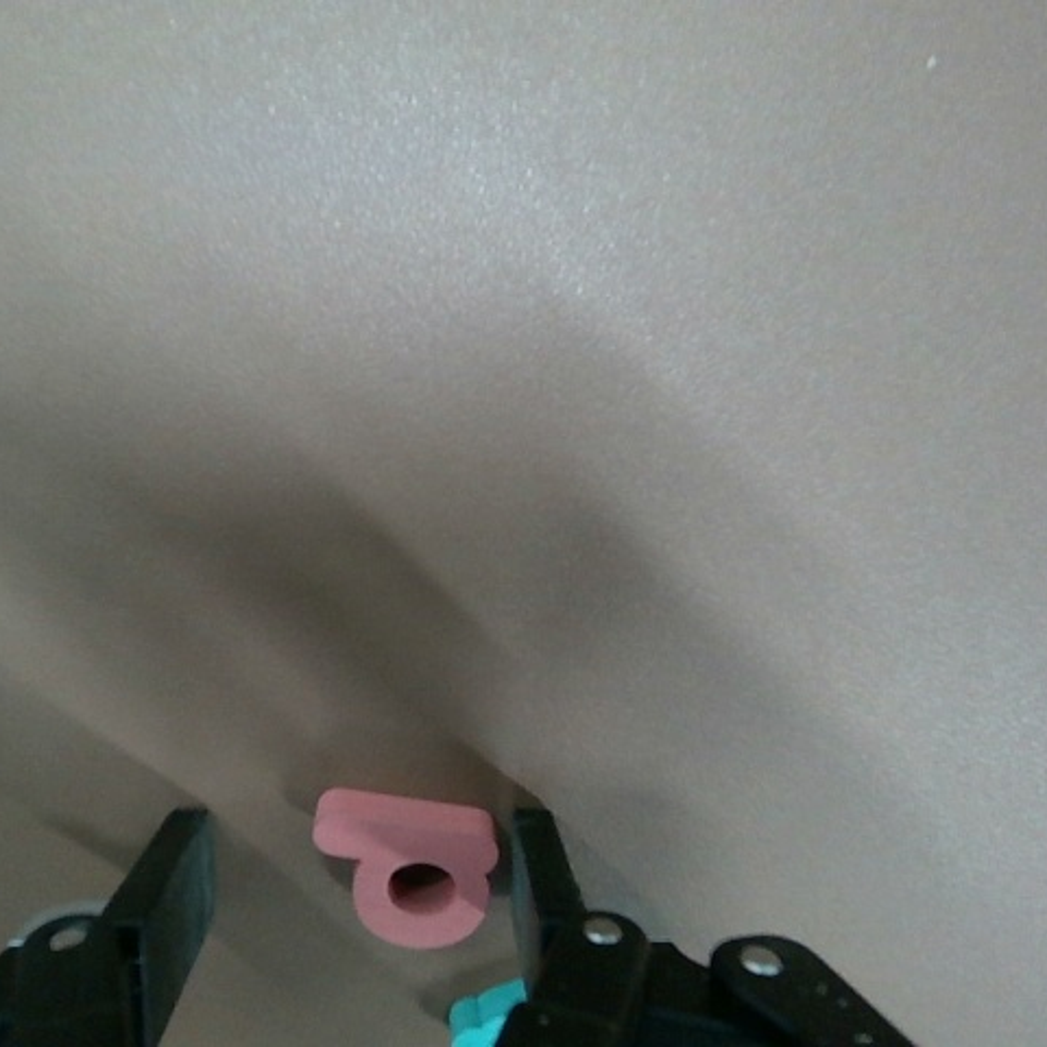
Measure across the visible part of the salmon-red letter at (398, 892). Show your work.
Physical size ~ 2.6 cm
Endpoints: (391, 943), (412, 799)
Size in pixels = sqrt((412 - 391)**2 + (943 - 799)**2) = 146 px
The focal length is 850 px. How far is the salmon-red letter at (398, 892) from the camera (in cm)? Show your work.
Distance from the camera = focal length * physical size / size in pixels = 850 * 2.6 / 146 = 15.1 cm
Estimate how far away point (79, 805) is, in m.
0.150
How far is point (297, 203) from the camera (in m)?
0.127
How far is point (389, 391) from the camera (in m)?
0.134
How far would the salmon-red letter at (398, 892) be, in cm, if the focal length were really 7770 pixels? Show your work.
Distance from the camera = focal length * physical size / size in pixels = 7770 * 2.6 / 146 = 138.4 cm
